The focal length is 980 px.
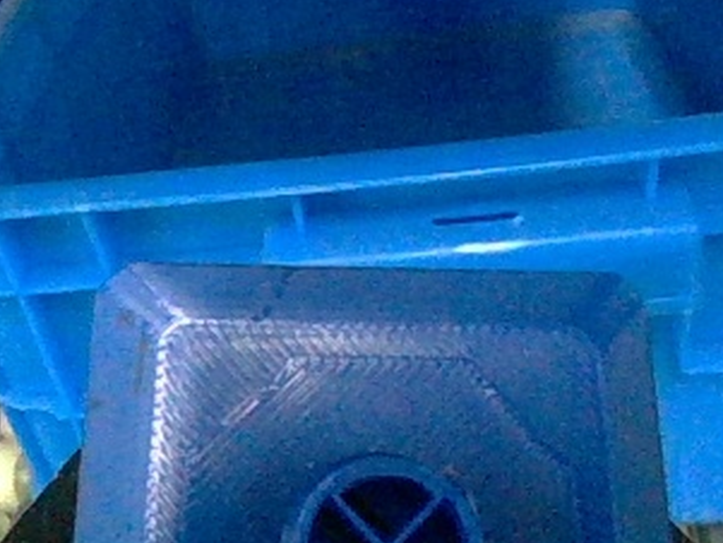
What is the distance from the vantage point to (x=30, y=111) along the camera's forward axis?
0.345m

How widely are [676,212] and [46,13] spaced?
0.259m

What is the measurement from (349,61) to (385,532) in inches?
23.45

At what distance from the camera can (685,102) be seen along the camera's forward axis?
0.547 metres

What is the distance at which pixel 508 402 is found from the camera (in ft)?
0.221

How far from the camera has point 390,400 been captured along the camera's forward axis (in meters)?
0.067

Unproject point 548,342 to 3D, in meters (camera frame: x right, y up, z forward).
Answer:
(0.013, -0.005, 0.068)

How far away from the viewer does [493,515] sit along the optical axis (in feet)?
0.217

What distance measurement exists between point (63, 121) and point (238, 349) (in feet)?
1.108

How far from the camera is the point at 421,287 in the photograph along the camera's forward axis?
70mm

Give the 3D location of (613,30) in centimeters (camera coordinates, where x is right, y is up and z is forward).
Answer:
(15.8, 15.4, 62.5)

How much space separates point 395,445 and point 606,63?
567mm

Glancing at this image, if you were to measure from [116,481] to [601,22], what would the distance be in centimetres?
61.9

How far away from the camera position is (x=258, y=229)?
241 mm

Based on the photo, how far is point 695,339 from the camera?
0.269 meters

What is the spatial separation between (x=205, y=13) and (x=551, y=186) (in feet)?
1.505

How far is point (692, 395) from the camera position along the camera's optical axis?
284mm

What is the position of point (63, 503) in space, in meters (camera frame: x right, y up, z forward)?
(-0.024, -0.019, 0.077)
